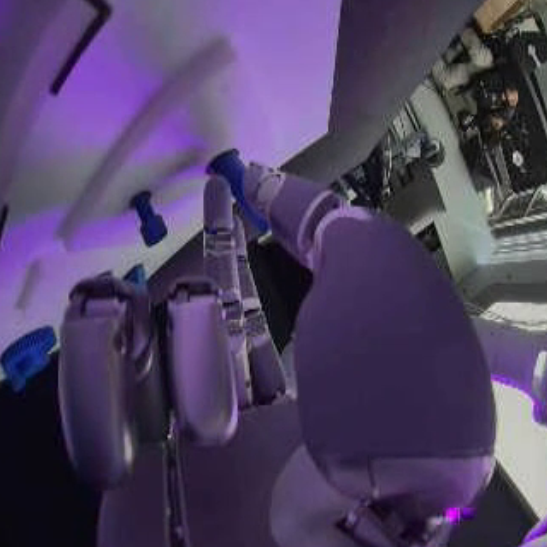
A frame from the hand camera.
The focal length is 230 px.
Query: The point at [447, 258] vs the point at [388, 81]: how much deeper into the scene is the first? Use millimetres. No need to be exact.
Result: about 2374 millimetres
Query: The point at [296, 129] vs the small blue peg at [229, 173]: how much deeper into the scene is the first? Use millimetres. No need to be exact.
Result: about 45 millimetres
Query: The point at [371, 171] vs the point at [226, 108]: how much deeper into the scene is the first? Use millimetres. No need to be exact.
Result: about 525 millimetres
Query: The point at [132, 253] vs the point at [233, 94]: how much deeper into the scene is the first? Use millimetres. No need to be exact.
Result: about 67 millimetres
Query: need distance the small blue peg at [229, 173] to the point at [447, 258]
Use millimetres. No need to be exact.
Result: about 3382 millimetres
Query: How far is the point at [388, 81] to the point at [132, 253]? Use millimetres. No need to be exact.
Result: about 257 millimetres
Query: Quick check: how far is the point at [296, 129] from the point at [233, 94]? Use millimetres. No need to be exact.
Result: about 87 millimetres
